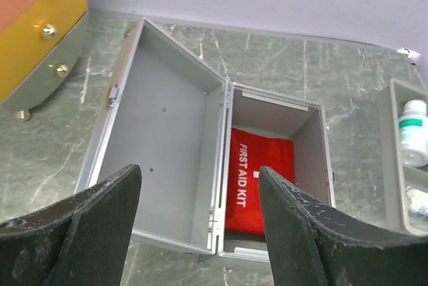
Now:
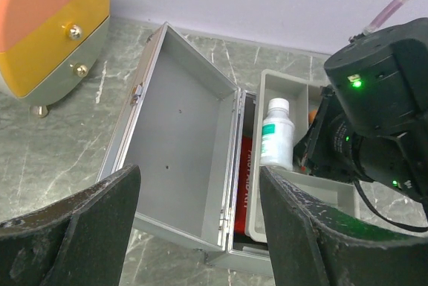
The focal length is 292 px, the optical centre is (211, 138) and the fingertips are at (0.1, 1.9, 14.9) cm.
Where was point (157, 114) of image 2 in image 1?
[138, 114]
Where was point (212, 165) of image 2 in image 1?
[201, 164]
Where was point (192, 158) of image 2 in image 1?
[179, 157]
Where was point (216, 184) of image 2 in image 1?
[205, 183]
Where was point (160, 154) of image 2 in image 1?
[143, 156]
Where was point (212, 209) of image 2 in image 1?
[201, 210]
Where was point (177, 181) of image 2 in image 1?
[163, 183]
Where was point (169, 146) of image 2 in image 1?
[153, 147]
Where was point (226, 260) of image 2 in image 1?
[218, 261]
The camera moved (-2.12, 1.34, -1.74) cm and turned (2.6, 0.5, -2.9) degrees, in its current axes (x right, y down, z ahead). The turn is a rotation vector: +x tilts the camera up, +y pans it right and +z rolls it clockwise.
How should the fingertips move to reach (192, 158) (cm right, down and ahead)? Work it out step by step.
Match in image 1: (179, 157)
Lens distortion: small
Without the rotation = (179, 157) rotated by (-2.6, -0.5, 2.9) degrees = (175, 169)
Shift in x = 175 − 192 = -17 px
Pixels from centre = 175 − 211 = -36 px
Depth = (focal length × move right − pixels from centre × move ahead) ÷ shift = (292 × (-2.12) − (-36) × (-1.74)) ÷ (-17) = (-619.04 − 62.64) ÷ (-17) = -681.68 ÷ (-17) = 40.1 cm
Right of the camera = (x − centre x) × depth ÷ focal length = (192 − 211) × 40.1 ÷ 292 = -2.6 cm
Down from the camera = (y − centre y) × depth ÷ focal length = (158 − 138) × 40.1 ÷ 292 = 2.7 cm
From the fingertips = (right, down, depth) − fingertips = (-2.6, 2.7, 40.1) − (0.1, 1.9, 14.9) = (-2.7, 0.8, 25.2) cm
Between the fingers? no
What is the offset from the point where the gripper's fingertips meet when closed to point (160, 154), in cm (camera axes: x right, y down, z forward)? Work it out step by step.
Match in image 1: (143, 156)
Lens distortion: small
Without the rotation = (143, 156) rotated by (-2.6, -0.5, 2.9) degrees = (139, 166)
Shift in x = 139 − 160 = -21 px
Pixels from centre = 139 − 211 = -72 px
Depth = (focal length × move right − pixels from centre × move ahead) ÷ shift = (292 × (-2.12) − (-72) × (-1.74)) ÷ (-21) = (-619.04 − 125.28) ÷ (-21) = -744.32 ÷ (-21) = 35.4 cm
Right of the camera = (x − centre x) × depth ÷ focal length = (160 − 211) × 35.4 ÷ 292 = -6.2 cm
Down from the camera = (y − centre y) × depth ÷ focal length = (154 − 138) × 35.4 ÷ 292 = 1.9 cm
From the fingertips = (right, down, depth) − fingertips = (-6.2, 1.9, 35.4) − (0.1, 1.9, 14.9) = (-6.3, 0.0, 20.5) cm
Between the fingers? no
